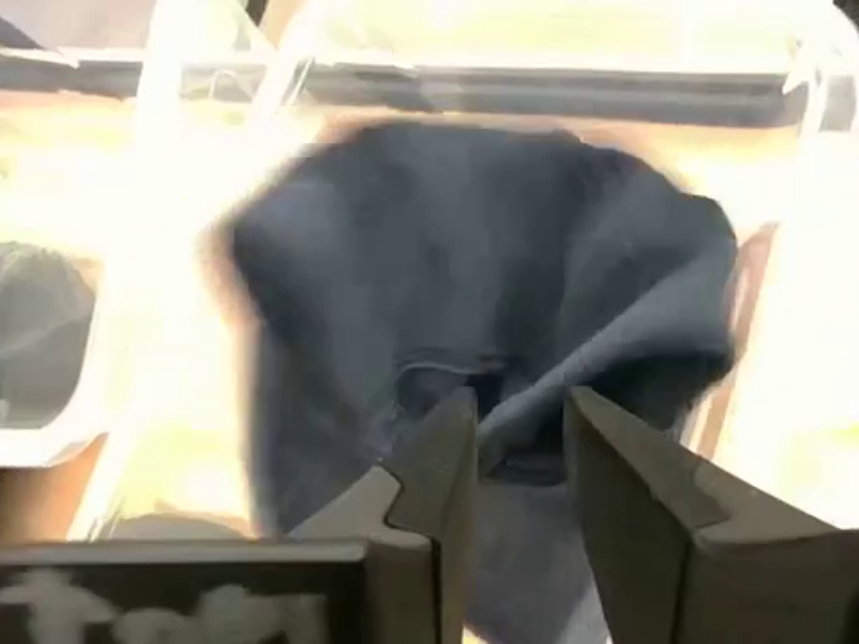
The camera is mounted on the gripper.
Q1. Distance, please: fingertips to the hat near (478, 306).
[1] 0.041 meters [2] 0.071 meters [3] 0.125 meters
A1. [3] 0.125 meters

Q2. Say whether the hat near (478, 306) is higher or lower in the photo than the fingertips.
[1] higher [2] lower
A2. [1] higher

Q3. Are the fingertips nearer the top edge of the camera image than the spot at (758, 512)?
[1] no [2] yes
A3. [2] yes

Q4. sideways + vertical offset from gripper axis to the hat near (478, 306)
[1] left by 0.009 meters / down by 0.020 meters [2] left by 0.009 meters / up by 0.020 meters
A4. [1] left by 0.009 meters / down by 0.020 meters

